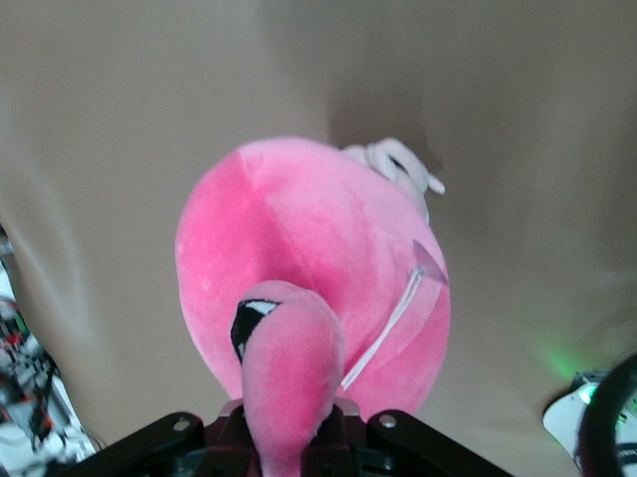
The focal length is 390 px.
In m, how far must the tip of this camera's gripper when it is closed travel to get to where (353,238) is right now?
0.065

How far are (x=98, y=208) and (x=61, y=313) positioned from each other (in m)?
0.208

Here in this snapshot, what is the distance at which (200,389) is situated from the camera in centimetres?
69.6

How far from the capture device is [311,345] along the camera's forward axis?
0.114 metres

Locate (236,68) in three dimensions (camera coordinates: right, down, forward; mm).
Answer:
(-101, -206, 458)

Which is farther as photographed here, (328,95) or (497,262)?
(497,262)

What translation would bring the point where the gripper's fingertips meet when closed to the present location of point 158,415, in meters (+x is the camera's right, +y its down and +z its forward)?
(-0.296, 0.274, 0.560)

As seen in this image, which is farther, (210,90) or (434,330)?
(210,90)

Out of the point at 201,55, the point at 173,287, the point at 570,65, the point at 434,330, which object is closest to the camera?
the point at 434,330

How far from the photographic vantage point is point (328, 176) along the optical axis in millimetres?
173

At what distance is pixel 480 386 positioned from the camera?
736 mm

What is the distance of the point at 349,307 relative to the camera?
0.530 ft

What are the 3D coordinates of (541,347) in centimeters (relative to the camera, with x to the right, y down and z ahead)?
(40.2, 19.6, 69.5)

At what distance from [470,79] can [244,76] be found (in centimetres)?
28.1

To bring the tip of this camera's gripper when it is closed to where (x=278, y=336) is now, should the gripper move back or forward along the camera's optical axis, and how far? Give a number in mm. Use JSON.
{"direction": "back", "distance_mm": 49}

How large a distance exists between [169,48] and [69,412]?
26.92 inches

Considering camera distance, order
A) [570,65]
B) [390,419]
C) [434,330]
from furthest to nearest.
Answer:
1. [570,65]
2. [434,330]
3. [390,419]

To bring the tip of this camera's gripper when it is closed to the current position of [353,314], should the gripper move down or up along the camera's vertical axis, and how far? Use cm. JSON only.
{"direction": "up", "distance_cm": 2.8}

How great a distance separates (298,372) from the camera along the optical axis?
0.110 m

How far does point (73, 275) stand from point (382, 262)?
0.575 meters

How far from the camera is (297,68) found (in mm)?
462

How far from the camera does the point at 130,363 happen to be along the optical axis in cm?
66.1

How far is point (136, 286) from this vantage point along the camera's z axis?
0.590 m

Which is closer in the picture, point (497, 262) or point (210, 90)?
point (210, 90)

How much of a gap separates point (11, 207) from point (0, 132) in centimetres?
10.3

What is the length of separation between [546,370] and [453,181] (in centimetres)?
44.9

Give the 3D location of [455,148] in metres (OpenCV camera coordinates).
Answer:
(0.183, -0.125, 0.523)
